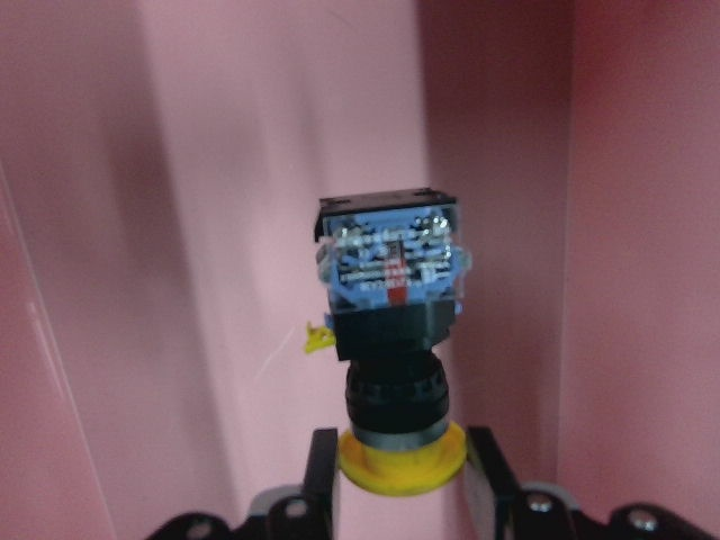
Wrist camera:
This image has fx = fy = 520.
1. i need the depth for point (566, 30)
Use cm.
~19.8 cm.
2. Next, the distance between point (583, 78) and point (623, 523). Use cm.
~16.1 cm.
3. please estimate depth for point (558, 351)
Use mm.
~243 mm.
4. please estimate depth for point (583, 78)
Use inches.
~7.9 in.
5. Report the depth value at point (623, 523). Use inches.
~4.0 in.
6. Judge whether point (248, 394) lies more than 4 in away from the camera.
Yes.
